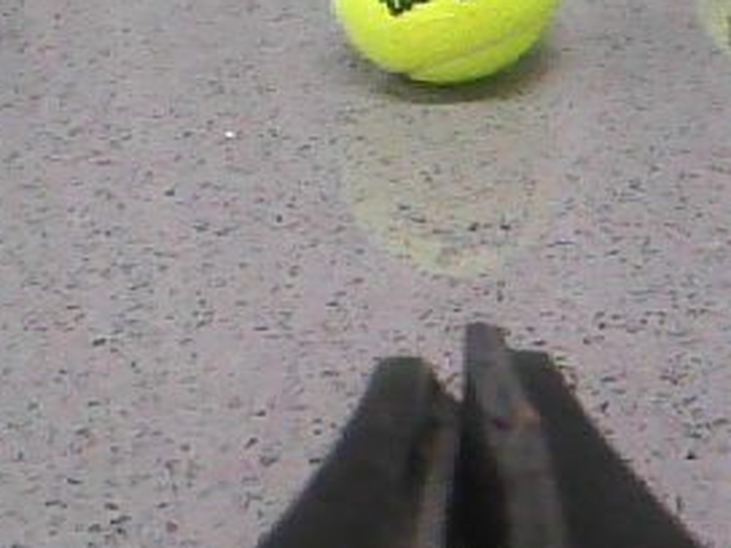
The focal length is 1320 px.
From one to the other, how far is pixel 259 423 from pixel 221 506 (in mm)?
22

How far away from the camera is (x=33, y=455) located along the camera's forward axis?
242 mm

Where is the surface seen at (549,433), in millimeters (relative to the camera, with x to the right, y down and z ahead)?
(13, 11, 96)

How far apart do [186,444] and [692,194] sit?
139 mm

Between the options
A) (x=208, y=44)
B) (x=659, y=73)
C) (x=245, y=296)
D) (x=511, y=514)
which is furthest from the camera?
(x=208, y=44)

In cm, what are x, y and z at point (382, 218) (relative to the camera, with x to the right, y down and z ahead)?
(0.4, -1.3, 30.9)

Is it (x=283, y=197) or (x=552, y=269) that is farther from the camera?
(x=283, y=197)

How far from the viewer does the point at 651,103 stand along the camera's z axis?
1.176 feet

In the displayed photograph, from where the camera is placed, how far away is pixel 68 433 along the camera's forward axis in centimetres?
24.7

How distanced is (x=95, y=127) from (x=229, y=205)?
0.063 m

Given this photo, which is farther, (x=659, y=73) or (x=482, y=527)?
(x=659, y=73)

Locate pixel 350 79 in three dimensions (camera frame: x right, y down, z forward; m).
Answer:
(-0.004, -0.057, 0.382)

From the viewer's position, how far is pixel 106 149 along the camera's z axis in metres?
0.351

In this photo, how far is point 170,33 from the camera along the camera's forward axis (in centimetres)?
42.3

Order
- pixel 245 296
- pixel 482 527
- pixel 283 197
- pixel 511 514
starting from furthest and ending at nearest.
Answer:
pixel 283 197 → pixel 245 296 → pixel 482 527 → pixel 511 514

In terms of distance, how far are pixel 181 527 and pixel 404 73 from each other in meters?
0.174

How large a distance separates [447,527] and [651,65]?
30.6cm

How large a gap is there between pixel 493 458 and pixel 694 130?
0.864ft

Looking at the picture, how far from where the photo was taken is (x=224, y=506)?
0.745 feet

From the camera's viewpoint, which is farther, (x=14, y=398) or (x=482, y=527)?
(x=14, y=398)

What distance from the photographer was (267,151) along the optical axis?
0.343m

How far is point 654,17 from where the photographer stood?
41.8 cm

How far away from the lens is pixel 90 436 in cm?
24.6
